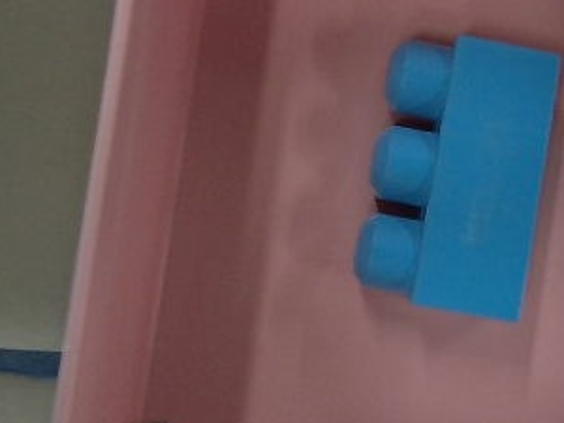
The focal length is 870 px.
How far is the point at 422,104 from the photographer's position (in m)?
0.34

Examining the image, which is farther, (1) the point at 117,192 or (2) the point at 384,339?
(2) the point at 384,339

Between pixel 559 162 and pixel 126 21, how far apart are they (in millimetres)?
199

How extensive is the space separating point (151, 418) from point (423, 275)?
0.12 metres

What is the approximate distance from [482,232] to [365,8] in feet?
0.35

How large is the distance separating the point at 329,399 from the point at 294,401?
15 millimetres

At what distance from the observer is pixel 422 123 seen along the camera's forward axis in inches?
14.03

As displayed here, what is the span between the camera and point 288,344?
36.6 cm

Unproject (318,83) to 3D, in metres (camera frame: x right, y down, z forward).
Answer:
(0.015, -0.054, 0.365)

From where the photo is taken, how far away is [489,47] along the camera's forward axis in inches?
12.86

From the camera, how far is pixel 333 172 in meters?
0.36

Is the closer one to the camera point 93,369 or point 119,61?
point 119,61

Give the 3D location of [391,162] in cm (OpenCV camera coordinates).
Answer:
(4.2, -1.9, 33.5)

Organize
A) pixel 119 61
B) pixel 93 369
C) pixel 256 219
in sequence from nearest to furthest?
pixel 119 61
pixel 93 369
pixel 256 219

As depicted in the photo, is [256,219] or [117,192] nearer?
[117,192]

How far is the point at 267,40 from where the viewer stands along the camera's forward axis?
14.34 inches

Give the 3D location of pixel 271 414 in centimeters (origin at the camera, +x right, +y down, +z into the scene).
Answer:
(-0.4, 8.2, 36.8)

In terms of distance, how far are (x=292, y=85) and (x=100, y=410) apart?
0.15m

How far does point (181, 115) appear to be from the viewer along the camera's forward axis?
13.75 inches

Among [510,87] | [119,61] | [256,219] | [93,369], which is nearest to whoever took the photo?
[119,61]

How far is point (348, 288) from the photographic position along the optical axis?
1.197 feet

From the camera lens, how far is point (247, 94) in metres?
0.36
